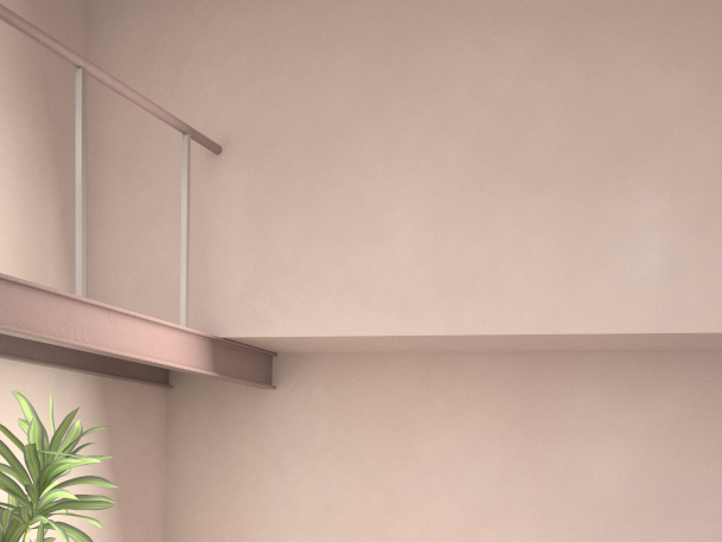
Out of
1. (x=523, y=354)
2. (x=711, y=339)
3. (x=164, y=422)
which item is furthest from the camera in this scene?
(x=164, y=422)

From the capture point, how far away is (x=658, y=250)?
517cm

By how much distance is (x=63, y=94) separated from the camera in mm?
6198

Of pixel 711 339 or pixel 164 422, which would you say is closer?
pixel 711 339

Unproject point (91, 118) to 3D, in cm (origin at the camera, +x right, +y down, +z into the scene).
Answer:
(-145, -77, 638)

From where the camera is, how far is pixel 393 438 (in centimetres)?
616

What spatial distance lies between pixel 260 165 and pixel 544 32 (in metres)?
1.53

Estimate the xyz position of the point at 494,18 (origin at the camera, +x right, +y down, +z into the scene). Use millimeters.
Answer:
(635, -1127, 5655)

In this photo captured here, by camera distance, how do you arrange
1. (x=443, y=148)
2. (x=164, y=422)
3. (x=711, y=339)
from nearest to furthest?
1. (x=711, y=339)
2. (x=443, y=148)
3. (x=164, y=422)

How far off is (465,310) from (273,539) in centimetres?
192

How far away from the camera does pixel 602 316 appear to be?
5.19 m

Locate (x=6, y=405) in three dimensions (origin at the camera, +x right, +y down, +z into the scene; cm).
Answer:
(-172, 63, 532)

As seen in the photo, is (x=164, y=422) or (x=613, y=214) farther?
(x=164, y=422)

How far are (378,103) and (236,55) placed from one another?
83 centimetres

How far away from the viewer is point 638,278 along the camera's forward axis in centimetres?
517

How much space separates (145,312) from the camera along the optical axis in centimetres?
607

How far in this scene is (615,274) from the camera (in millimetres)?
5211

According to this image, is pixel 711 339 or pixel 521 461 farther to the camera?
pixel 521 461

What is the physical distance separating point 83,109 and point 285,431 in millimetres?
2237

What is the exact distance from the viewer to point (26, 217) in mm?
5793

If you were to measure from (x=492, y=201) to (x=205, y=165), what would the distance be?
1.57 meters

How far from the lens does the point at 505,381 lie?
5990mm

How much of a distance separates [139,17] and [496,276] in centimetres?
241
